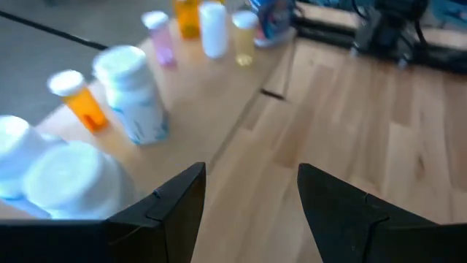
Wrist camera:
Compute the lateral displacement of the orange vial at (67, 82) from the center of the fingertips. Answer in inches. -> left: 6.3
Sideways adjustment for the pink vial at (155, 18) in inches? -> left: 4.1
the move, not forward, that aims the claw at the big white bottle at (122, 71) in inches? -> left: 3.7 and up: 1.5
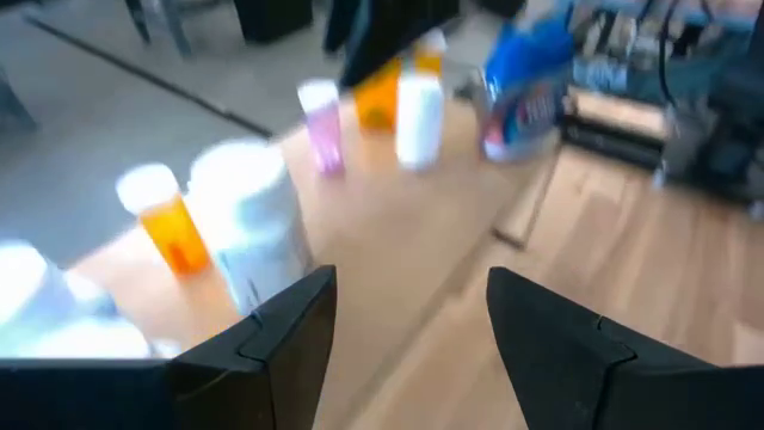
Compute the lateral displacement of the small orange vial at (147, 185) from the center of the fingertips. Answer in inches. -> left: 5.2
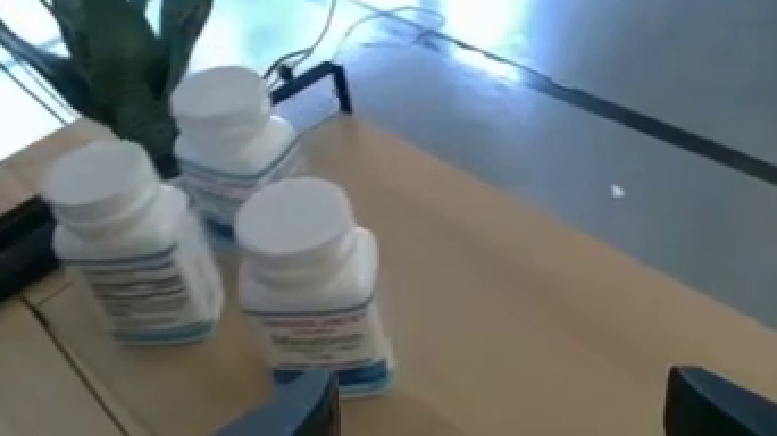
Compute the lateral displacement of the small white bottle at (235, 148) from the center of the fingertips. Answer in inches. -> left: 3.9
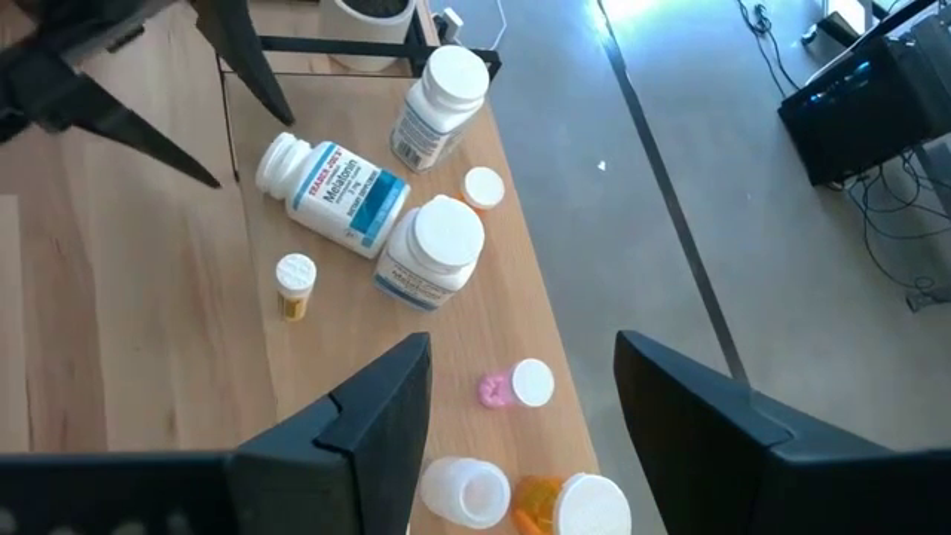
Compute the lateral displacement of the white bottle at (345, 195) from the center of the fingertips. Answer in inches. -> left: 3.7
